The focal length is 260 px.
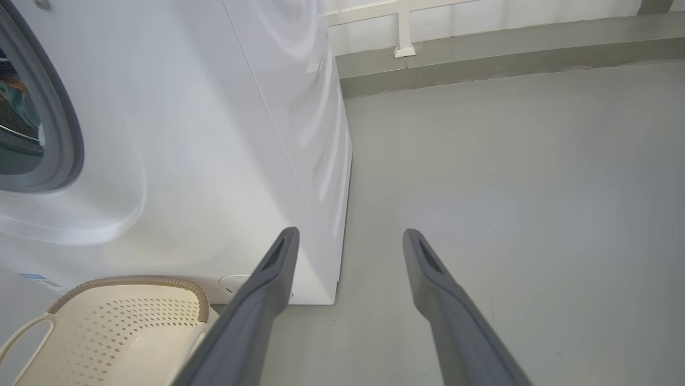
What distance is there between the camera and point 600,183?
42.7 cm

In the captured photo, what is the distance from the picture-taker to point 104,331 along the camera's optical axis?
39.5 centimetres

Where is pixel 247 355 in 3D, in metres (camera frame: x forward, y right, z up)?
(0.056, -0.020, -0.035)

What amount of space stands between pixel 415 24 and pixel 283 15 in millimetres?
793

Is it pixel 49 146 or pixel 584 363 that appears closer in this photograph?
pixel 49 146

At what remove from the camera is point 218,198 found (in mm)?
230

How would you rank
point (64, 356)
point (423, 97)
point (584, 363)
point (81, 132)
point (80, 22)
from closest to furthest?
point (80, 22), point (81, 132), point (584, 363), point (64, 356), point (423, 97)

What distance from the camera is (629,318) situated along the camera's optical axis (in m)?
0.286

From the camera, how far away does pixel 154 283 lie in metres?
0.347

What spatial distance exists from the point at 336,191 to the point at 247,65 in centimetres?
26.5

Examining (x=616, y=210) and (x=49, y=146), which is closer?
(x=49, y=146)

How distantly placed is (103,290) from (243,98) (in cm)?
39.9

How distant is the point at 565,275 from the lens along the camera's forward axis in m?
0.340

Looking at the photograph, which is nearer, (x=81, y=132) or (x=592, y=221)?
(x=81, y=132)

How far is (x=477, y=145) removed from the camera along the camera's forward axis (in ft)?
1.868

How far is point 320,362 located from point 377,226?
0.230 m

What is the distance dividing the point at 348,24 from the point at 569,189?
2.470ft

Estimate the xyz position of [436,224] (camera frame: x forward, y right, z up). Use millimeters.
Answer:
(448, 161, -56)

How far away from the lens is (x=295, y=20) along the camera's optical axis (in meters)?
0.298

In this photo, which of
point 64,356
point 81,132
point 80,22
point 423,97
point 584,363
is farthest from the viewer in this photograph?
point 423,97

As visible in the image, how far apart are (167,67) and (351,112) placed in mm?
670

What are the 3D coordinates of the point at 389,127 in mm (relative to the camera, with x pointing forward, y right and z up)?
(691, 126, 169)

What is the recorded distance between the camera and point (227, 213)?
244 millimetres
